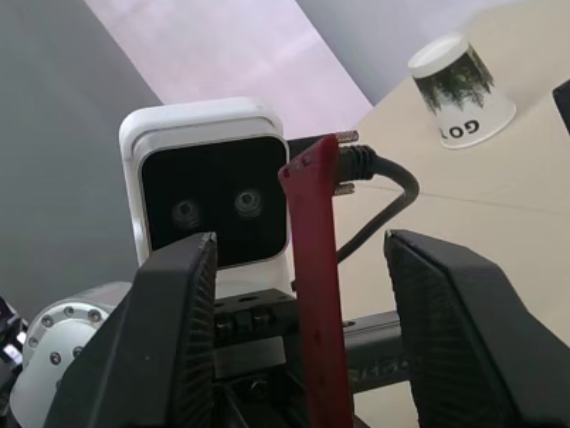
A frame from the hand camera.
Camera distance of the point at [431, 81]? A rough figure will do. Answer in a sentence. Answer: Seen from the camera, the point at [431, 81] lies at a depth of 53 cm.
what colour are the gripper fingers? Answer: The gripper fingers are black.
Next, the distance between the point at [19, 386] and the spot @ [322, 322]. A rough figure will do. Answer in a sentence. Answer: The vector from the point at [19, 386] to the spot @ [322, 322] has a length of 20 cm.
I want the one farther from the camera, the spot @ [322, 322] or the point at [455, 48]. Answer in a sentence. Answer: Comparing the point at [455, 48] and the spot @ [322, 322], the more distant object is the point at [455, 48].
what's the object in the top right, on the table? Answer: It's an upside-down paper cup with a picture of trees on it.
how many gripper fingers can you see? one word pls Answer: Two
